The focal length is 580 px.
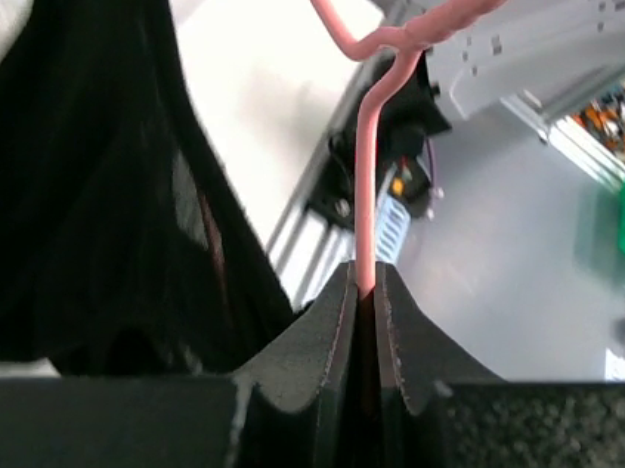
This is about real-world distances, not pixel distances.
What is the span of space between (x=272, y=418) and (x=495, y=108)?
850mm

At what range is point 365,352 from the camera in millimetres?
116

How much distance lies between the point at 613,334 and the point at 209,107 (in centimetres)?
60.3

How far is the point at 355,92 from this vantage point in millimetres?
692

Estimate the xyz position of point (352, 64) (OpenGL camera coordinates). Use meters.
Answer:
(0.050, 0.210, -0.708)

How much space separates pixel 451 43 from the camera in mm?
525

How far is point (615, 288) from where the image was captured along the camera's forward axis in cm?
79.9

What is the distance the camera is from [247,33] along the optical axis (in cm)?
64.5

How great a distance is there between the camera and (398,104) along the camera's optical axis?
0.533 m

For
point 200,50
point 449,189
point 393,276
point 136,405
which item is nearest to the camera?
point 136,405

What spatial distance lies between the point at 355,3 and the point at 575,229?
1.464 ft

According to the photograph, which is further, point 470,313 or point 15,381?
point 470,313

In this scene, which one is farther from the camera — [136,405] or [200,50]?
[200,50]

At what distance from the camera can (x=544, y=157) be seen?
0.839 m

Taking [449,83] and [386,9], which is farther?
[386,9]

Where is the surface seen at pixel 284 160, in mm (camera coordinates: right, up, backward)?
(-28, 77, -605)

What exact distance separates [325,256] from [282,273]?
0.178 ft

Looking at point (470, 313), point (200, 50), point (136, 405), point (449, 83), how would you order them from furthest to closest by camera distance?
1. point (470, 313)
2. point (200, 50)
3. point (449, 83)
4. point (136, 405)

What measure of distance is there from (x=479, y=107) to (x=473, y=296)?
0.236 m

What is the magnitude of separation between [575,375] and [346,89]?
1.477ft

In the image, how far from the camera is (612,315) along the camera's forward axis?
77.3 cm

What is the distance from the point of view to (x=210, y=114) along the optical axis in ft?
1.912

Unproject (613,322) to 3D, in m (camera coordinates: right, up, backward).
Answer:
(0.417, -0.124, -0.768)
